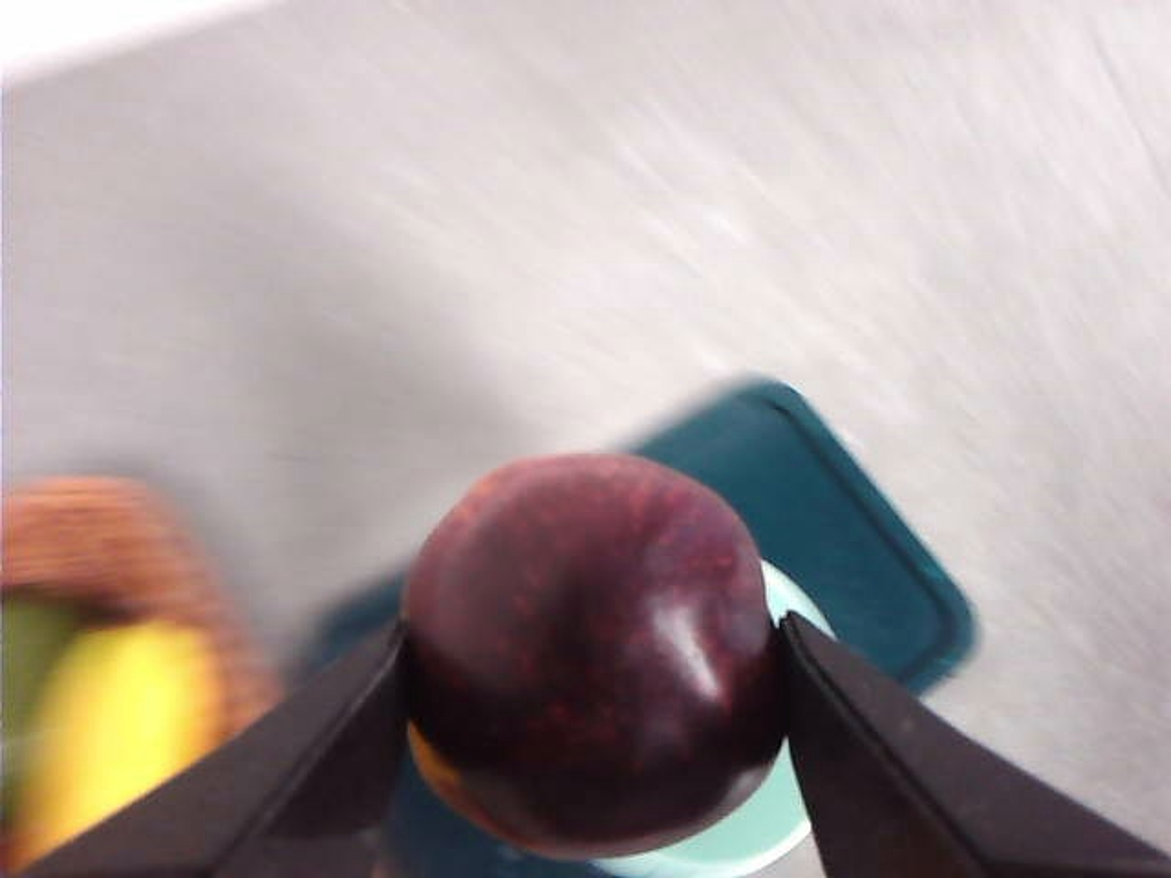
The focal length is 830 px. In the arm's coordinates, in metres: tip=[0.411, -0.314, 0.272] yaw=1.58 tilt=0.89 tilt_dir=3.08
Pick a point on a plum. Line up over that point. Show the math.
Plum: pixel (590, 655)
Spot straight below the gripper: (606, 639)
Offset right in the image ~ -0.004 m
Offset up in the image ~ -0.009 m
Image right, in the arm's axes = (cos(yaw), sin(yaw)) = (cos(1.58), sin(1.58)) = (-0.009, 1.000)
Image up, in the arm's axes = (-sin(yaw), cos(yaw)) = (-1.000, -0.009)
Move = offset right * image right + offset up * image up = -0.004 * (-0.009, 1.000) + (-0.009) * (-1.000, -0.009) = (0.009, -0.004) m
New position = tip + move = (0.411, -0.314) + (0.009, -0.004) = (0.420, -0.318) m
Length of the move = sqrt(0.009**2 + (-0.004)**2) = 0.010 m
Lined up to begin with (within 0.02 m)? 0.010 < 0.02, so yes
